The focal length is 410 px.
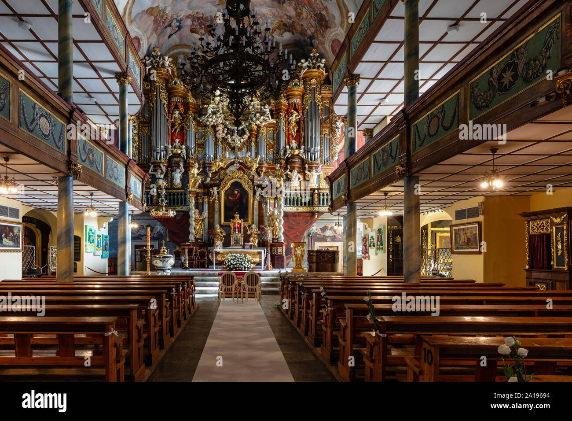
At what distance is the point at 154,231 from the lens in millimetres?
20656

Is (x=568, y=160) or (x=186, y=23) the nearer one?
(x=568, y=160)

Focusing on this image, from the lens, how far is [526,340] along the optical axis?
2932mm

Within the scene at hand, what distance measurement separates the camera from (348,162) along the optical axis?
12.1m

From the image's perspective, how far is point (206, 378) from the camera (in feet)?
16.3

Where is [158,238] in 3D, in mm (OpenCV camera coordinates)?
(-6409, 1379, 20656)

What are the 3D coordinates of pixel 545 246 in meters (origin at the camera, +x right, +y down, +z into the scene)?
(5.87, 0.82, 9.30)

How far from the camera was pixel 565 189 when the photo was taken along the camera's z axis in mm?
9406

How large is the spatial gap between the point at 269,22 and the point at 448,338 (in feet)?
65.3

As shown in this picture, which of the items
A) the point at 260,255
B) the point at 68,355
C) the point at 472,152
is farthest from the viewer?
the point at 260,255

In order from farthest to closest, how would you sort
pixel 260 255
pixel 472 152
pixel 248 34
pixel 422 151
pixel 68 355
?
pixel 260 255
pixel 248 34
pixel 422 151
pixel 472 152
pixel 68 355

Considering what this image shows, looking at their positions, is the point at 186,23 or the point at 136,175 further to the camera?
the point at 186,23

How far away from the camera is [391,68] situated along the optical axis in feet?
36.9

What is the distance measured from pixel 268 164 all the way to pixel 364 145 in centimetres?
1077

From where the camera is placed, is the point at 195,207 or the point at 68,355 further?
the point at 195,207

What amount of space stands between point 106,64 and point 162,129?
344 inches

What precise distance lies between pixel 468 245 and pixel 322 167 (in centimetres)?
1006

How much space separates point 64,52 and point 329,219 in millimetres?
14848

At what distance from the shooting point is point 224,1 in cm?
1858

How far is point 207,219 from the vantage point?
792 inches

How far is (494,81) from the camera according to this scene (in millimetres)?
4910

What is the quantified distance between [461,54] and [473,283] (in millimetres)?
5602

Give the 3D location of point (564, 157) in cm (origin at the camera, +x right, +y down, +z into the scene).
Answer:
(426, -80, 629)
